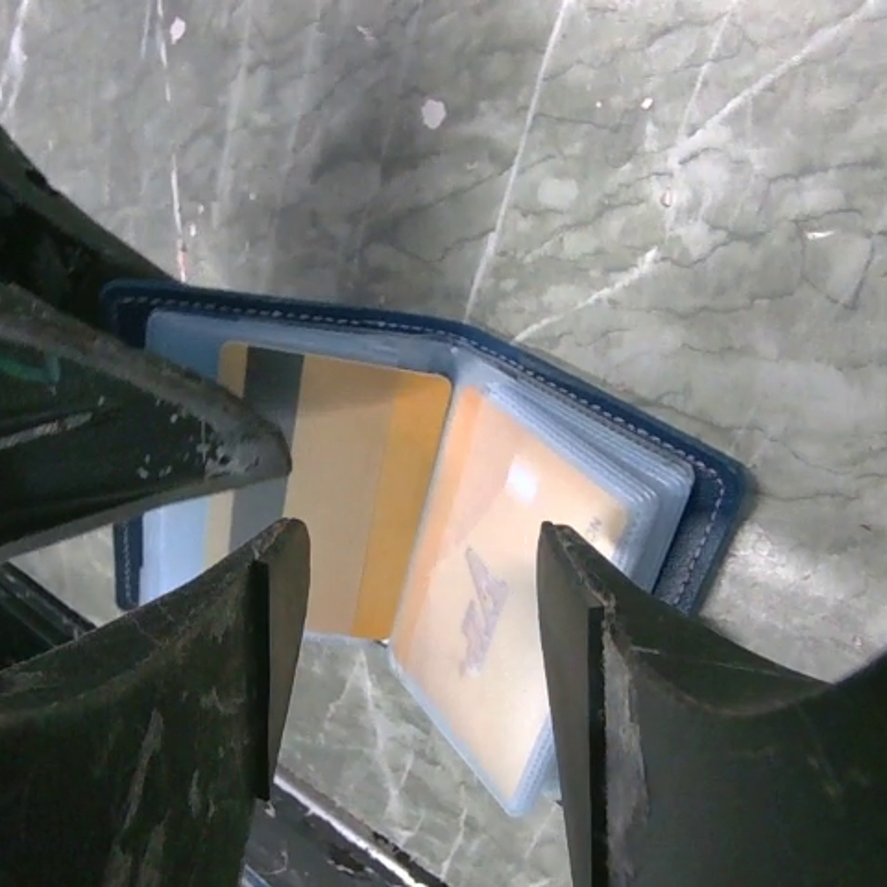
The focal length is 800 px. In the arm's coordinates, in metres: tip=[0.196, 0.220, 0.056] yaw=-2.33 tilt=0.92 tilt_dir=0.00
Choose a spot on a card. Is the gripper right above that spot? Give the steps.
Card: at (510, 488)
Spot straight below the gripper: (539, 494)
Gap right in the picture ~ -0.008 m
Gap up in the picture ~ 0.000 m
Picture right, in the arm's axes = (cos(yaw), sin(yaw)) = (cos(-2.33), sin(-2.33)) = (-0.688, -0.725)
Picture up, in the arm's axes = (-sin(yaw), cos(yaw)) = (0.725, -0.688)
Move = gap right * picture right + gap up * picture up = -0.008 * (-0.688, -0.725) + 0.000 * (0.725, -0.688) = (0.006, 0.006) m
New position = tip + move = (0.196, 0.220) + (0.006, 0.006) = (0.202, 0.226) m
Distance to move = sqrt(0.006**2 + 0.006**2) = 0.008 m
Lined up (within 0.02 m)? 0.008 < 0.02, so yes
